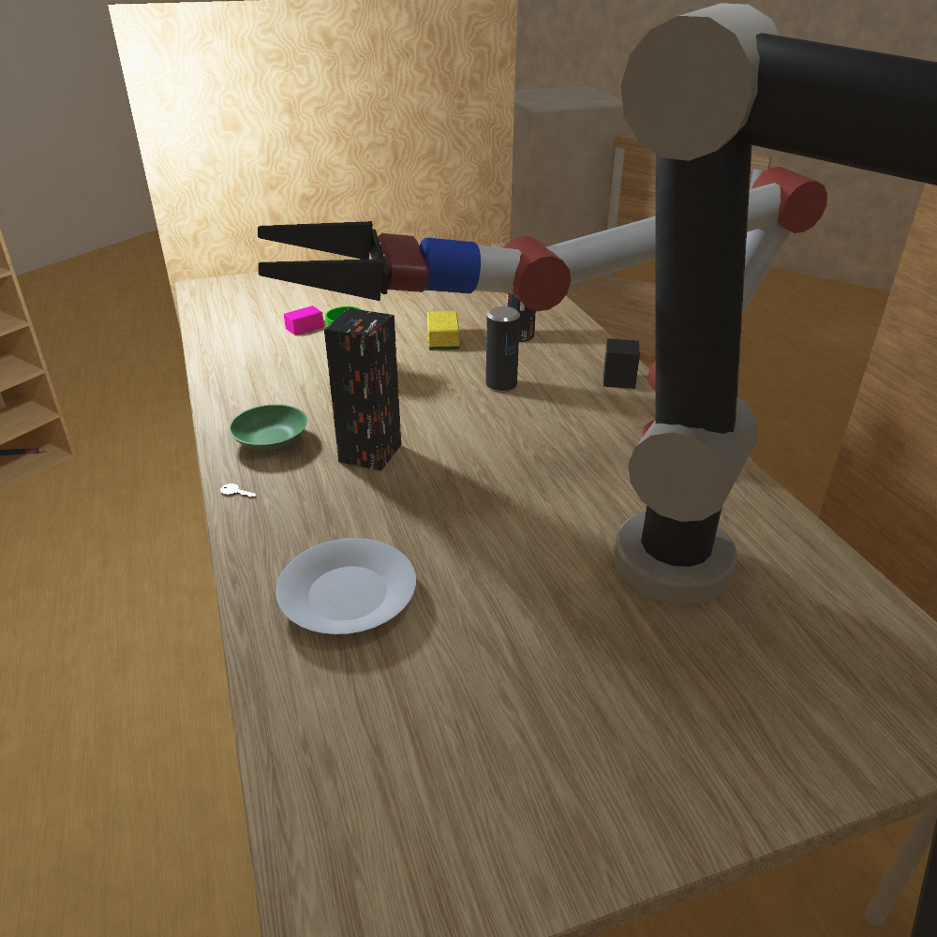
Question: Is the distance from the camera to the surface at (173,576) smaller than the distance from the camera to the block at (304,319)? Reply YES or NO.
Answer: NO

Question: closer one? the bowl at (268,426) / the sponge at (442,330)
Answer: The bowl

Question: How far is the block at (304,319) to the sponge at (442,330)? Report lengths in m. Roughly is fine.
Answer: 0.3 m

